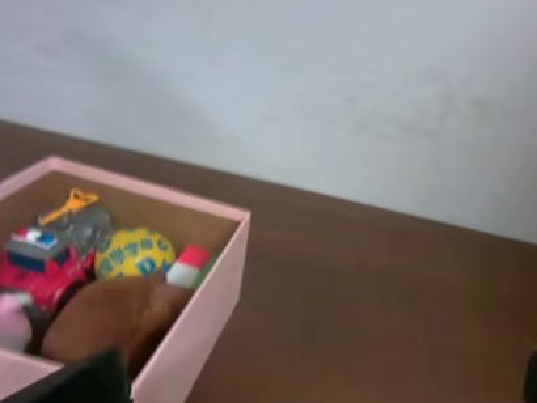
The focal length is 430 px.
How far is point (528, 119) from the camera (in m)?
0.579
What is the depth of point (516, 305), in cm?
52.4
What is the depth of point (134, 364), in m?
0.268
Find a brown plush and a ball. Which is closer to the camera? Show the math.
Brown plush: at (119, 314), depth: about 28.4 cm
Ball: at (136, 254), depth: about 35.1 cm
Compare the depths: 28.4 < 35.1
Answer: brown plush
